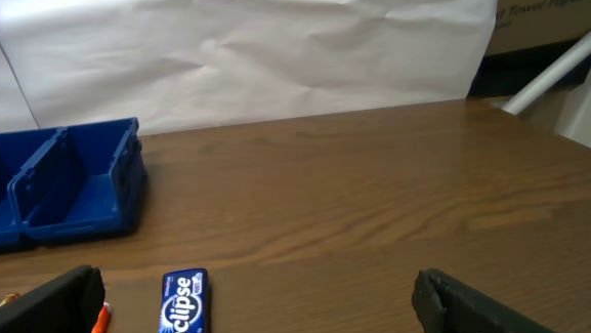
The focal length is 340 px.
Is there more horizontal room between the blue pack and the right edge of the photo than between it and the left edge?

yes

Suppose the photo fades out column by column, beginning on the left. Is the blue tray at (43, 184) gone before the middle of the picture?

yes

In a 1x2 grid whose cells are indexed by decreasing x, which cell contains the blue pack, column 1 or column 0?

column 1

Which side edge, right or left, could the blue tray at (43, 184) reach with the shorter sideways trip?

left

